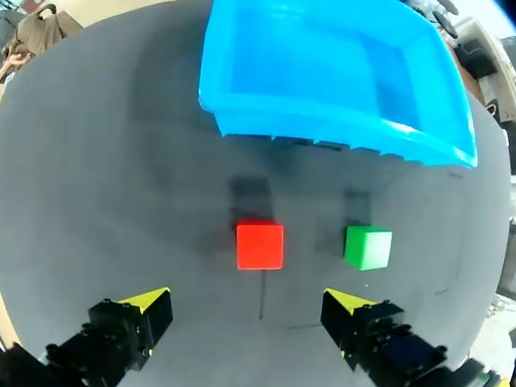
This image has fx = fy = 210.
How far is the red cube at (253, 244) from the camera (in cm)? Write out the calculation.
Physical span ~ 2.9 cm
Edges: (237, 244), (282, 244)
Apparent span = 282 - 237 = 45 px
Distance = focal length * physical span / apparent span = 210 * 2.9 / 45 = 13.5 cm
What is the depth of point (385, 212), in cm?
16.2
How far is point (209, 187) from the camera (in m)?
0.15
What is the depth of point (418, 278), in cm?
17.3
